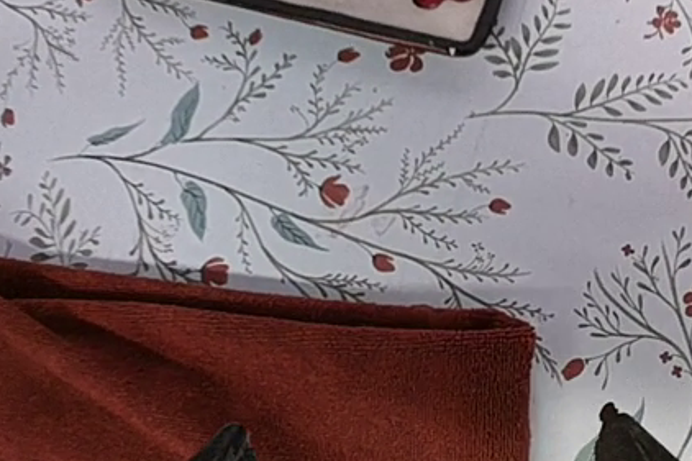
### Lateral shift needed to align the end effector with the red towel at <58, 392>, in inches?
5.3 inches left

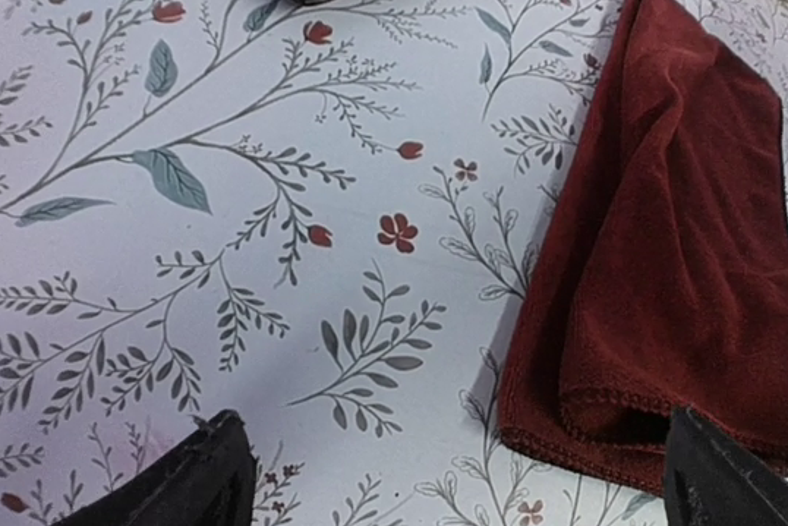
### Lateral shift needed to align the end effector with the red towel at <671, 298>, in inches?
3.9 inches right

